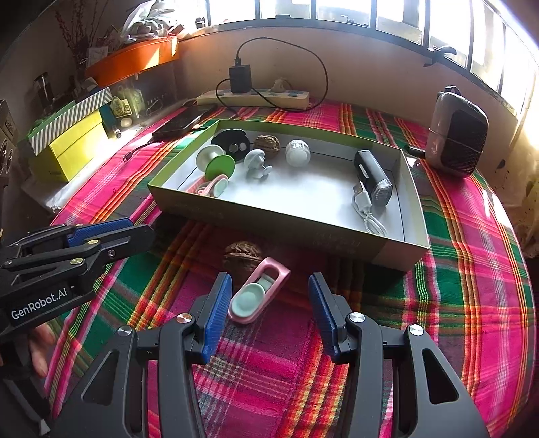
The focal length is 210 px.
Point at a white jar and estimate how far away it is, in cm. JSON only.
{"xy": [297, 152], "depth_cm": 21.4}
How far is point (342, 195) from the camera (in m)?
0.200
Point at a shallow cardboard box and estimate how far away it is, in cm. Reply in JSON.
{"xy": [398, 253], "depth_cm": 12.9}
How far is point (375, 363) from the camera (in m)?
0.050
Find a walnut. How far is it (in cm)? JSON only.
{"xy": [267, 144], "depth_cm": 22.3}
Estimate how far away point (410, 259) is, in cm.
13.0
